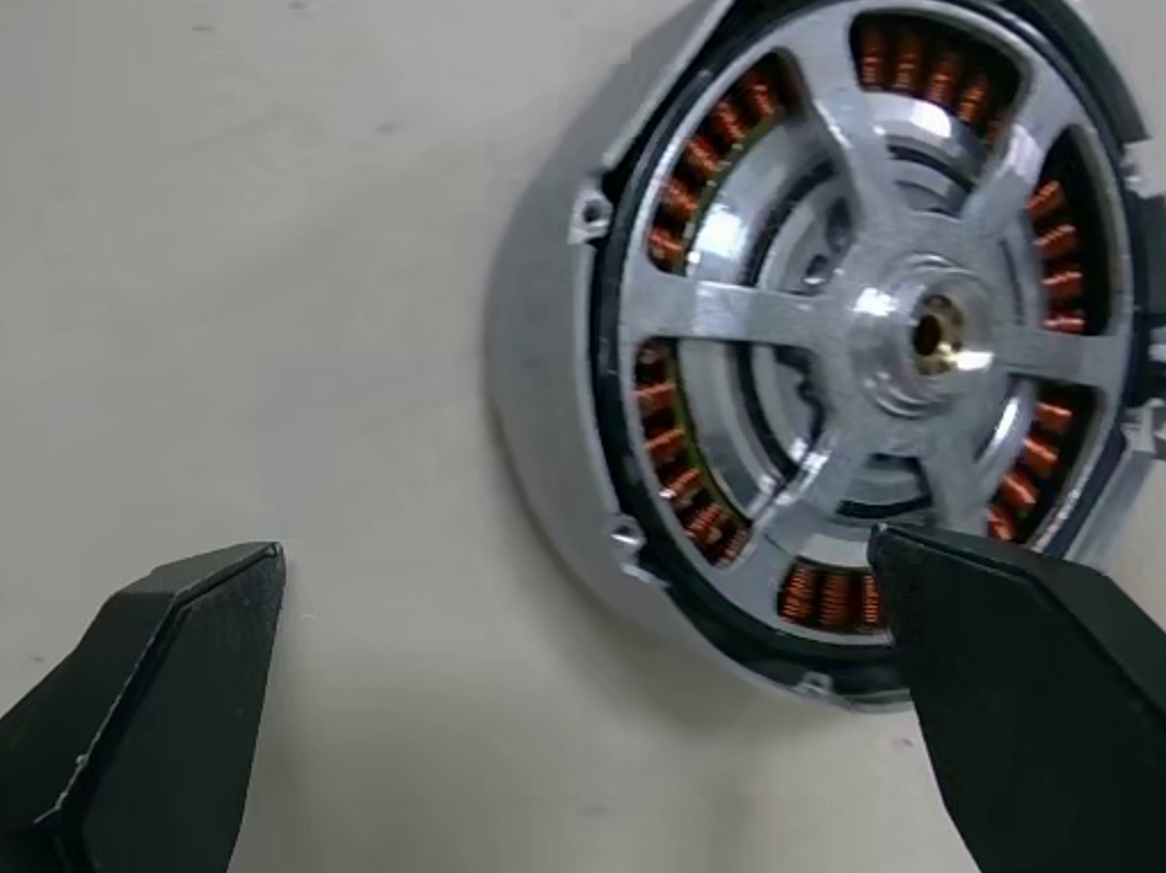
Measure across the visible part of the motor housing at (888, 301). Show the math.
Actual size ≈ 9.1 cm
Edges: (525, 504), (1132, 165)
Size in pixels = √((1132 − 525)² + (504 − 165)²) = 695 px
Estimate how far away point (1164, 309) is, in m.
0.118
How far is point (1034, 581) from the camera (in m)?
0.076
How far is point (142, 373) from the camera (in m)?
0.108
